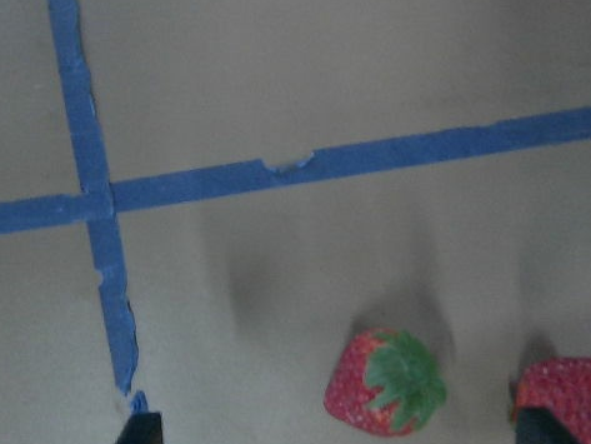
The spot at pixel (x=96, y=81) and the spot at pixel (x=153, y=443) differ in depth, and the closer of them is the spot at pixel (x=153, y=443).
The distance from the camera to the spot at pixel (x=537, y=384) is 17.6 cm.
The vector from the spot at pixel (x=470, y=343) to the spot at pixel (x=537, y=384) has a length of 2.4 cm.
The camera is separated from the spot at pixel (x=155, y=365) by 19.2 cm.
